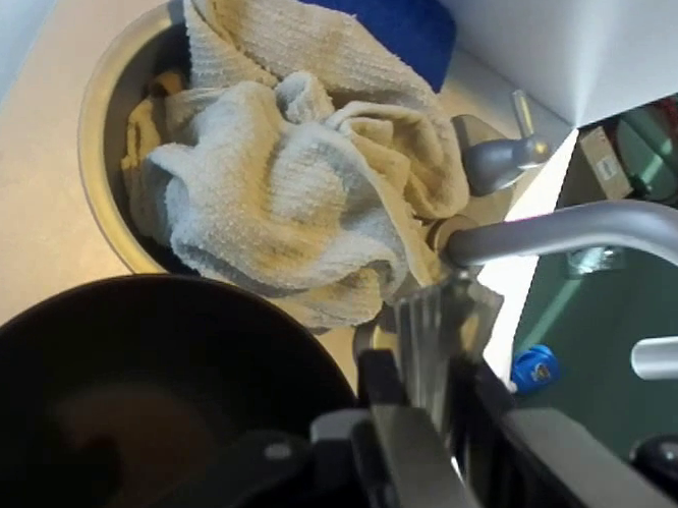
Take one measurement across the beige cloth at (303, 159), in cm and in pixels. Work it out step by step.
Real size ≈ 15.1 cm
Edges: (163, 98), (436, 218)
Size in pixels = √((436 - 163)² + (218 - 98)²) = 298 px
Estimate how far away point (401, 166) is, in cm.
34.2
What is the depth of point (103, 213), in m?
0.34
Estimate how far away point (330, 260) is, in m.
0.34
